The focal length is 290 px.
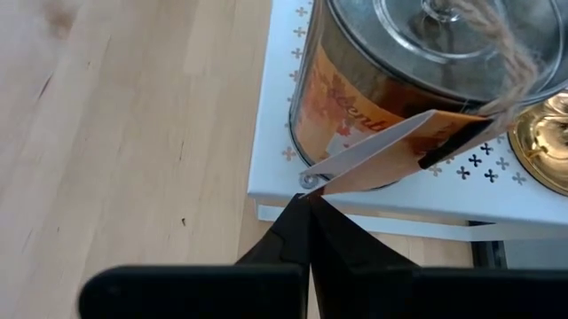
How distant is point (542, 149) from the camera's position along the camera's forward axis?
0.494 ft

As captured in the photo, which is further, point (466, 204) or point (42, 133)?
point (42, 133)

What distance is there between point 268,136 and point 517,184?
136mm

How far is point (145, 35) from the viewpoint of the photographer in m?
0.35

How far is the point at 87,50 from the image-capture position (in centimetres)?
33.4

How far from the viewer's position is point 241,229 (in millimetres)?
285

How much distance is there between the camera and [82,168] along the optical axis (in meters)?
0.29

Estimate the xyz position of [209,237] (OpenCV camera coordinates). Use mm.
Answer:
(-71, 76, 280)

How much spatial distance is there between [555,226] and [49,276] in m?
0.38

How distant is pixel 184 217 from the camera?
28.4 cm

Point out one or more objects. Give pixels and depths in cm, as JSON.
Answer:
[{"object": "copper tin", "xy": [417, 81], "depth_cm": 7.2}]

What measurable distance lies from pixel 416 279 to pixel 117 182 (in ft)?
1.03

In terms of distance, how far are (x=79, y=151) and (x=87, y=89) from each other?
7.3 cm

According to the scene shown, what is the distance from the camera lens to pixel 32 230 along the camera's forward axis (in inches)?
10.66

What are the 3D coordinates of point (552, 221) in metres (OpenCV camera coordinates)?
(0.140, 0.033, 0.148)

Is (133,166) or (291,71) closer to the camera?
(291,71)

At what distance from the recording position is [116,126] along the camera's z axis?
308 mm

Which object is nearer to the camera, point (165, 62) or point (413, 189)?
point (413, 189)
